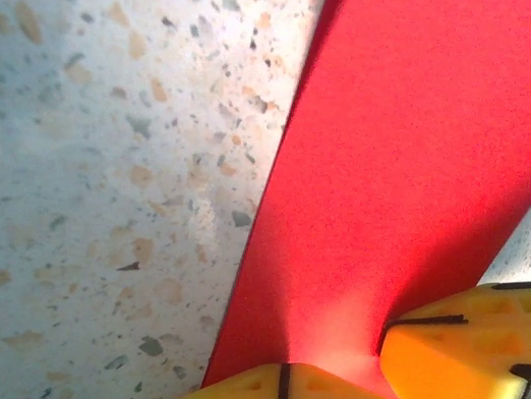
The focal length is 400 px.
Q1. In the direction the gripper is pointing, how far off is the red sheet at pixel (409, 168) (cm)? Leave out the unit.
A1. 2.5

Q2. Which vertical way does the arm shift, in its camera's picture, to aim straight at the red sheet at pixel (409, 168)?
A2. up

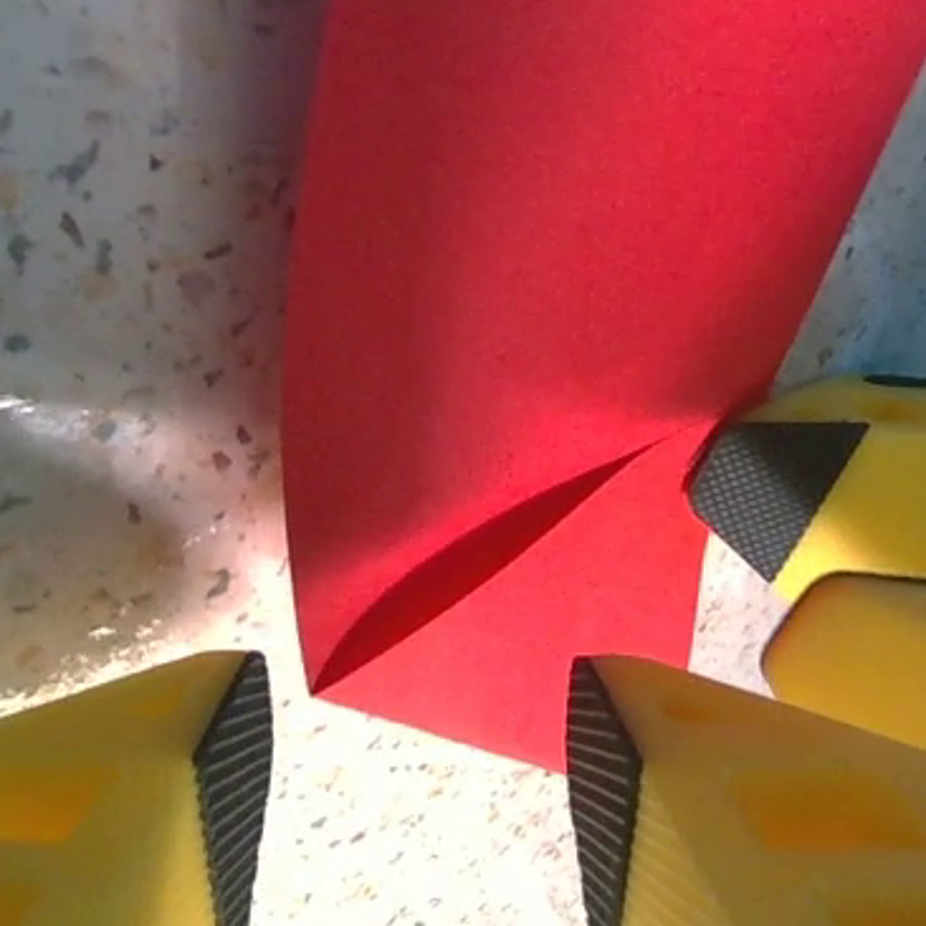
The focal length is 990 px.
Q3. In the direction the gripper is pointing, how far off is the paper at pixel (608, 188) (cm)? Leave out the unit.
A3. 2.9

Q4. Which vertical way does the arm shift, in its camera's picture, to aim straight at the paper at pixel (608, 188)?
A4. up

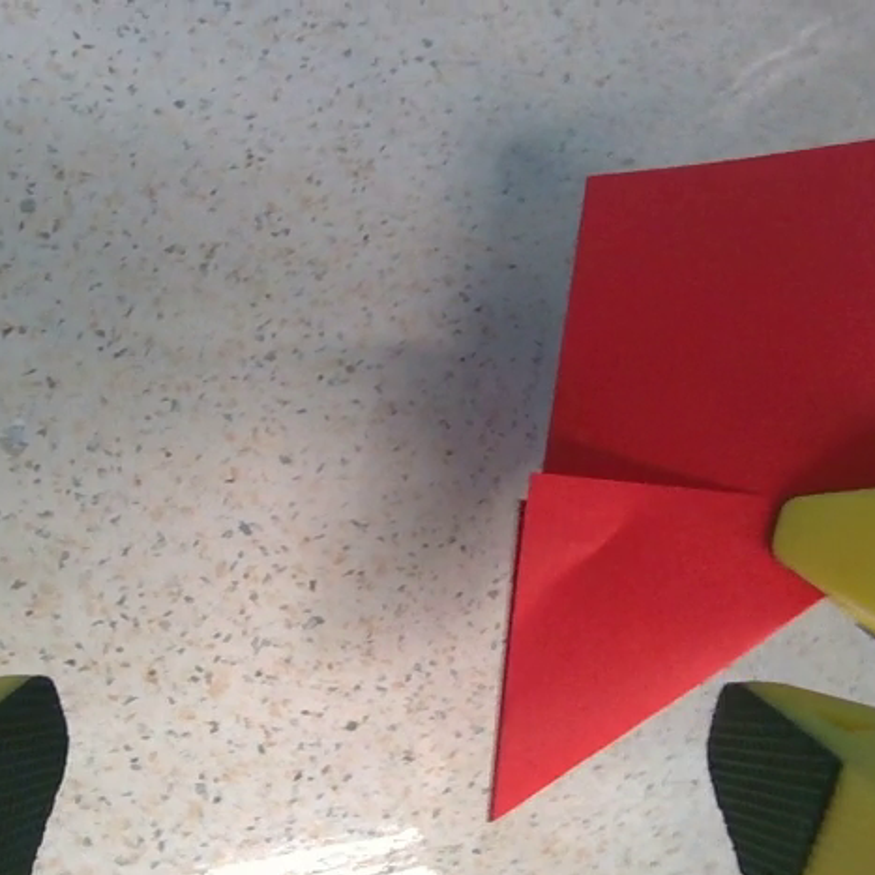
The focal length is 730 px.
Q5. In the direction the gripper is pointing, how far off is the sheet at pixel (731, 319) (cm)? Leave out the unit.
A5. 12.3

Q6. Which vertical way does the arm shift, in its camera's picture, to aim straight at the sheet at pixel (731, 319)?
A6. up

